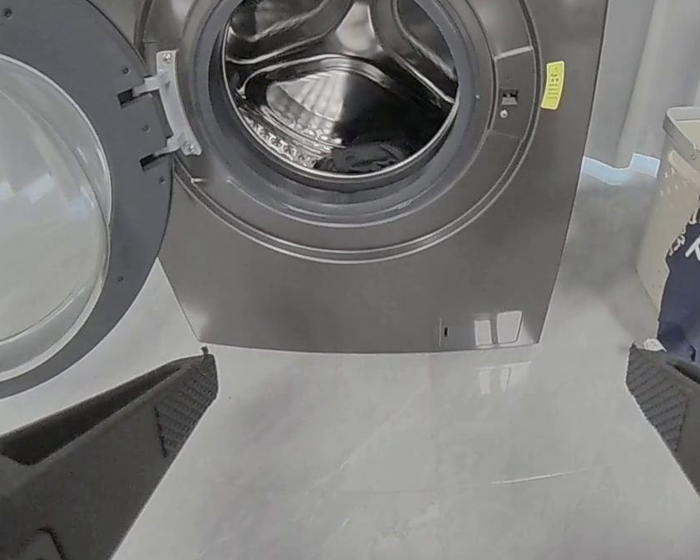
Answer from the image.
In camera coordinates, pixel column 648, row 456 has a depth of 56.4 cm.
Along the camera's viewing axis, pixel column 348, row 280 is 62.7 cm out.
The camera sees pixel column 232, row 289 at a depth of 67.3 cm.
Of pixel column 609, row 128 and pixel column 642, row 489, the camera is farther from pixel column 609, row 128.
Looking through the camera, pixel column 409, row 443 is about 65.5 cm away.
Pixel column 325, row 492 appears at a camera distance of 62.0 cm.
